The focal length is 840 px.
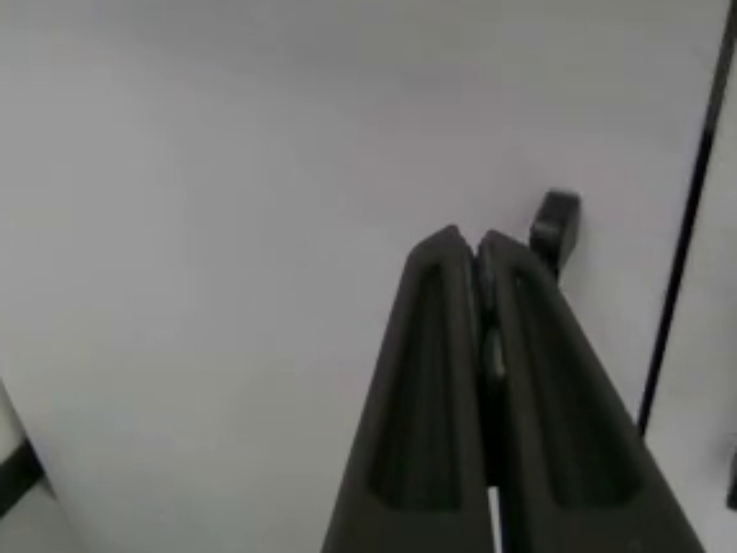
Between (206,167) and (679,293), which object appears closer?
(679,293)

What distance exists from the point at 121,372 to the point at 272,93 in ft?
0.753

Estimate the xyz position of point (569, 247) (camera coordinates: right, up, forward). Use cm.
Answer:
(6.6, 1.0, 27.2)

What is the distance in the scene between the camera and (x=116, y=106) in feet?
1.128

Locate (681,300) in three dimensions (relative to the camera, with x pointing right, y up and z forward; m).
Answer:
(0.107, -0.009, 0.279)

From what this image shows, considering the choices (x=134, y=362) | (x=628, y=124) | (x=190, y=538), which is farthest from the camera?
(x=190, y=538)

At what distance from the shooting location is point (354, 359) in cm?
37.4

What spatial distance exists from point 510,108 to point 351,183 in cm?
7.2

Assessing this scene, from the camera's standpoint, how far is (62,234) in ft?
1.364

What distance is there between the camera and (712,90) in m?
0.234

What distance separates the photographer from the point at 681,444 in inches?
12.46

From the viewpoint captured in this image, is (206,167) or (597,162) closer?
(597,162)

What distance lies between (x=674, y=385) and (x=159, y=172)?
0.738 feet

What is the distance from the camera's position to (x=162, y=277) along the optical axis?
0.399 meters

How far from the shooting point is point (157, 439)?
1.628 ft

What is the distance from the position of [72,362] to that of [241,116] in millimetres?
238

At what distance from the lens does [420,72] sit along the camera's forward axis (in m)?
0.272

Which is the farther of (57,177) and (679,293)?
(57,177)

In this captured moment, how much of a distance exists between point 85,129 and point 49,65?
0.096ft

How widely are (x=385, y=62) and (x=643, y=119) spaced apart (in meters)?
0.086

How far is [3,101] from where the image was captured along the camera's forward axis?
0.374m

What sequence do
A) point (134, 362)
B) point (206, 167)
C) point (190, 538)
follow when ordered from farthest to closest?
point (190, 538)
point (134, 362)
point (206, 167)

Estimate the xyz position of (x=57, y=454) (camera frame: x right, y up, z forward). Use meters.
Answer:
(-0.211, -0.121, 0.573)
